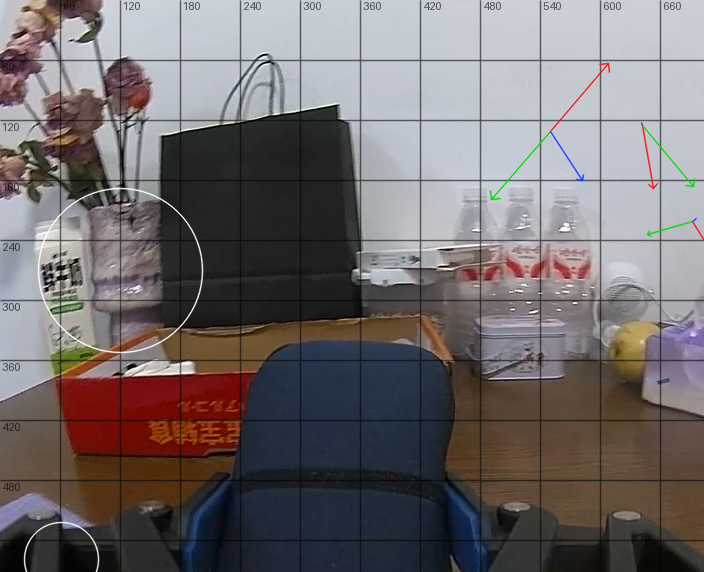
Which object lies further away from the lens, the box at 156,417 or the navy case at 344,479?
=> box
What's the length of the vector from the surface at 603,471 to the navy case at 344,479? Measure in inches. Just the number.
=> 11.0
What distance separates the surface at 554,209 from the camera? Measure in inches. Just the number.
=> 25.2
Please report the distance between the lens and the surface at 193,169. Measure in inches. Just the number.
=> 24.5
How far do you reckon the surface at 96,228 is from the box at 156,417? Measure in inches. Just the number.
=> 14.7
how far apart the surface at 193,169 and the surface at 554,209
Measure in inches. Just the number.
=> 18.5
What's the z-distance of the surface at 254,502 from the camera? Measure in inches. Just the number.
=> 4.4
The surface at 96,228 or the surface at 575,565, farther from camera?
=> surface at 96,228
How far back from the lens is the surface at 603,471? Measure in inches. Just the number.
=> 12.3
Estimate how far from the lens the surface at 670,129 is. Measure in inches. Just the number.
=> 24.2
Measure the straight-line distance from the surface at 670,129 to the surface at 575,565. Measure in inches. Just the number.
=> 29.1
